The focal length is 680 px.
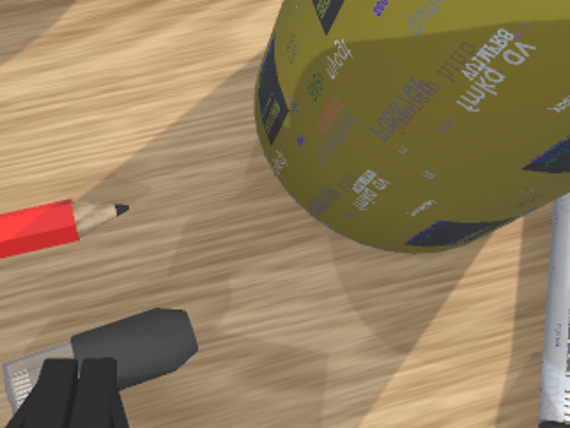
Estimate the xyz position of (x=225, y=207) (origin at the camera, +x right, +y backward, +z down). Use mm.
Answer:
(-15, -168, -2)

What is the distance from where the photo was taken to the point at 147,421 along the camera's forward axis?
15.1cm

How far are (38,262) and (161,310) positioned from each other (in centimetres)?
3.3

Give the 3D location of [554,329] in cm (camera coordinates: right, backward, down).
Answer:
(6.0, -16.8, 2.5)

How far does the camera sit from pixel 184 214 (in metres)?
0.165

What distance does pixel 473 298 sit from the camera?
17.5 centimetres

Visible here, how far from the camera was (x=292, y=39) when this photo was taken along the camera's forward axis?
0.426ft

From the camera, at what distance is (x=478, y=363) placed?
6.70 inches

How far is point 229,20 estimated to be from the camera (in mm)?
183

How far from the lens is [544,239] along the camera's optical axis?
0.183 meters

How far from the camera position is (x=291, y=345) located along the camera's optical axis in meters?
0.162
